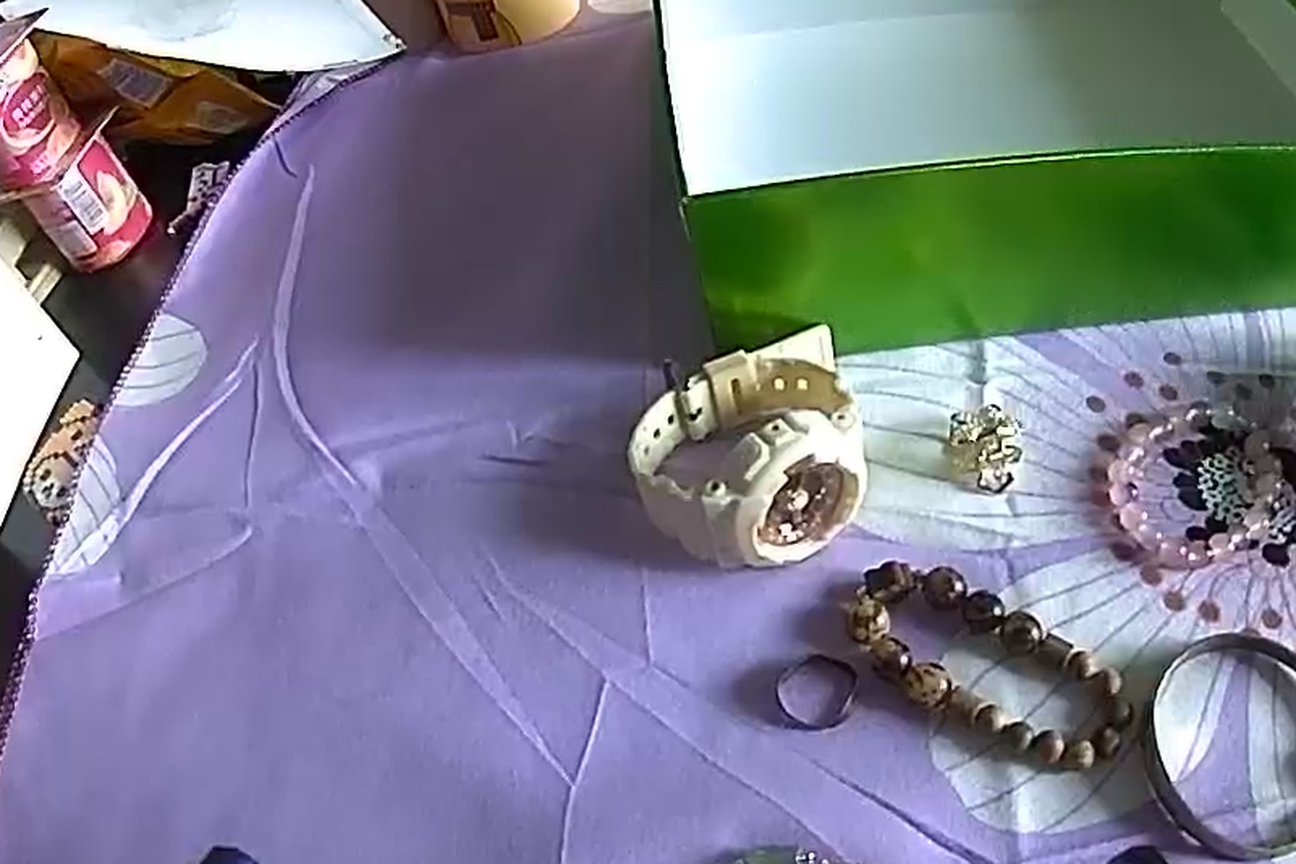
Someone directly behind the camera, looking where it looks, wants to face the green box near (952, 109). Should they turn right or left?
right

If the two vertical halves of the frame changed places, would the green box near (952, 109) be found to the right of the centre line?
no

